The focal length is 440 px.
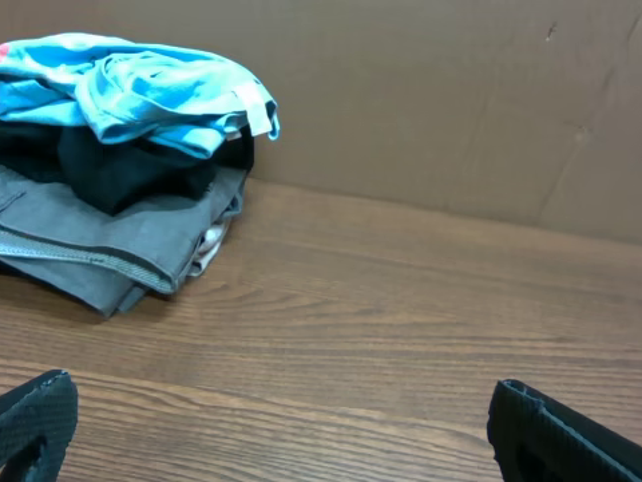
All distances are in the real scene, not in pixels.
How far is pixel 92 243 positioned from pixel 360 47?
1.302ft

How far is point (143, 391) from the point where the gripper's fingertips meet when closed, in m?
0.23

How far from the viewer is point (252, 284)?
1.325ft

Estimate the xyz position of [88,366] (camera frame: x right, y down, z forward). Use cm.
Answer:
(-16.0, 8.6, 28.6)

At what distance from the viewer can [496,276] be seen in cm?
51.4

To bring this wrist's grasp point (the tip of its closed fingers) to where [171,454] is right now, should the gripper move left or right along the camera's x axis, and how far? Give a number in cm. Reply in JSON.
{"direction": "left", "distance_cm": 7.9}

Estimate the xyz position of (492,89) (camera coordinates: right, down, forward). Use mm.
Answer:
(217, -194, 571)

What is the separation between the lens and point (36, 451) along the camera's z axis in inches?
3.06

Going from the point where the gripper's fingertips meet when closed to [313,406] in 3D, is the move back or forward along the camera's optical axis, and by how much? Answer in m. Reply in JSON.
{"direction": "forward", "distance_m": 0.206}

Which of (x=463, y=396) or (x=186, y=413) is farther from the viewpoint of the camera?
(x=463, y=396)

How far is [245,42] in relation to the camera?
20.62 inches

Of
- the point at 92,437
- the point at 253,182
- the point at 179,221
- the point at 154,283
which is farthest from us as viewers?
the point at 253,182

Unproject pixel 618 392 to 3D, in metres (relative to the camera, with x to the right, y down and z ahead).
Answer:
(0.249, 0.128, 0.383)

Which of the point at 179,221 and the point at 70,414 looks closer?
the point at 70,414

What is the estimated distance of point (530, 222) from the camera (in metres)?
0.68

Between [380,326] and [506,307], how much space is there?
0.505 feet

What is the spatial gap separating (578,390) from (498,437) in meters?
0.34

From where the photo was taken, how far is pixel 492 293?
1.574 ft

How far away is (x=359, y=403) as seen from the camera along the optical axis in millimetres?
312

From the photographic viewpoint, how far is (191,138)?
1.081ft

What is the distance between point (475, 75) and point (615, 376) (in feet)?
1.21

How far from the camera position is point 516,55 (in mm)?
551

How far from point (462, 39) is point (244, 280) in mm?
393

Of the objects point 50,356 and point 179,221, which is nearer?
point 50,356

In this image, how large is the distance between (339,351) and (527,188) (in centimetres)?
43.9

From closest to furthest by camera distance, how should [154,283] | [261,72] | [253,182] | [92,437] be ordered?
[92,437] < [154,283] < [261,72] < [253,182]

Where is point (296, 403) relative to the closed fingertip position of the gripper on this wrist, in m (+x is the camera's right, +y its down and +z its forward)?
(-0.009, 0.078, 0.205)
